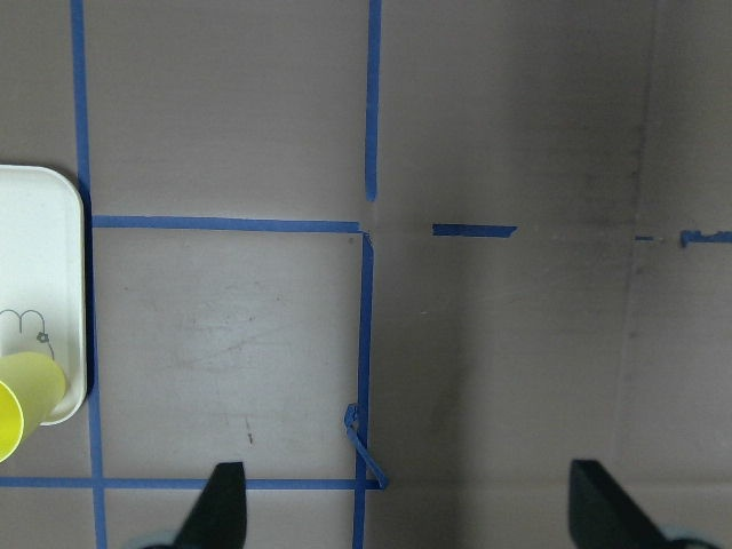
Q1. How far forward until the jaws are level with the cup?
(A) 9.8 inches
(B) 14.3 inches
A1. A

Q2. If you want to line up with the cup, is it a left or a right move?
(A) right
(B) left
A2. B

